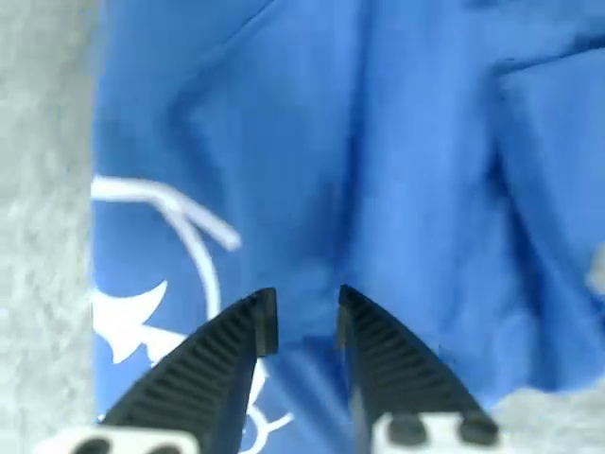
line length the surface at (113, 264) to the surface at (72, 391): 2.8 in.
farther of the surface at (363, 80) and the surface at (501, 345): The surface at (501, 345).
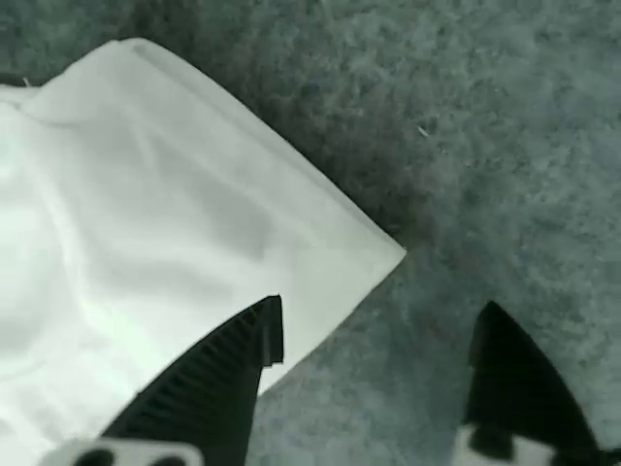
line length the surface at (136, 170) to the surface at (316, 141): 2.3 in.
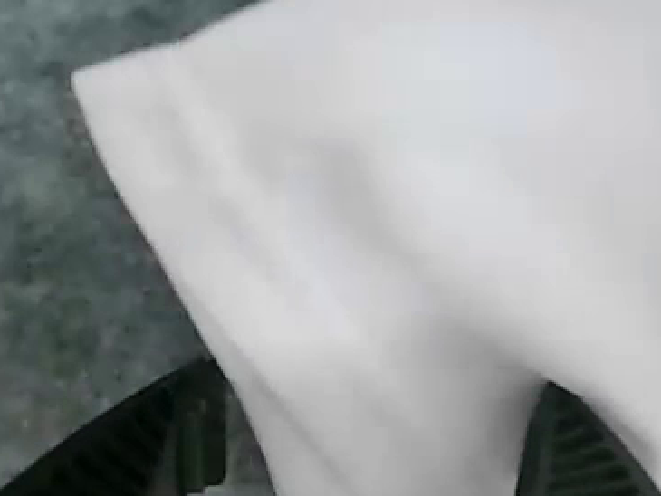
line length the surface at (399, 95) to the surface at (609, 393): 2.1 in.
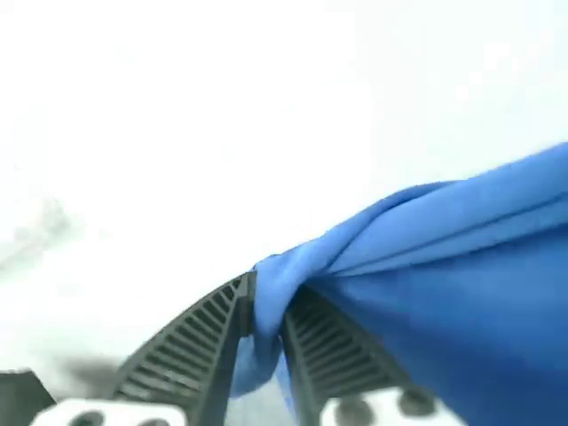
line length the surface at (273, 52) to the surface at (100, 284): 15.6 in.
